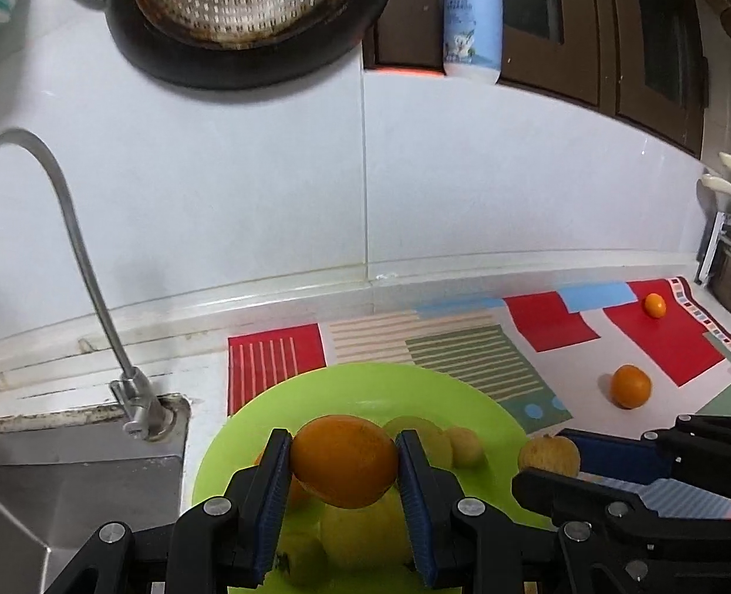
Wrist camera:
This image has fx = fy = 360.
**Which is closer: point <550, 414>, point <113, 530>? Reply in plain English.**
Of point <550, 414> and point <113, 530>, the lower depth value goes to point <113, 530>.

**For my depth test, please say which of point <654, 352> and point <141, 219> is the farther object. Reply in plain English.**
Looking at point <654, 352> and point <141, 219>, the one further back is point <654, 352>.

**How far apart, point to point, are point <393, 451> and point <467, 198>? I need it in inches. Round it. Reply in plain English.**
The segment joining point <393, 451> and point <467, 198> has a length of 12 in.

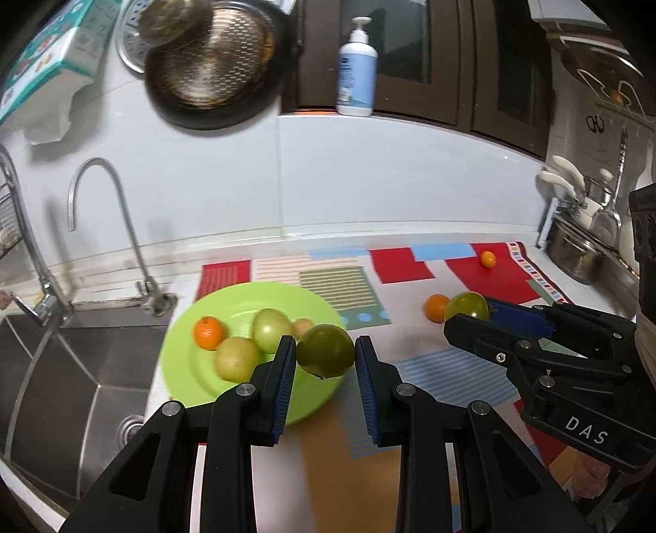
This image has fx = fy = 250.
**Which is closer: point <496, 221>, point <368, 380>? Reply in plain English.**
Of point <496, 221> and point <368, 380>, the lower depth value goes to point <368, 380>.

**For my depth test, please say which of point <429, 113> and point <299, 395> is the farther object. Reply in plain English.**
Looking at point <429, 113> and point <299, 395>, the one further back is point <429, 113>.

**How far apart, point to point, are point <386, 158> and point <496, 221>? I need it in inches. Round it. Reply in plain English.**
The segment joining point <386, 158> and point <496, 221> has a length of 13 in.

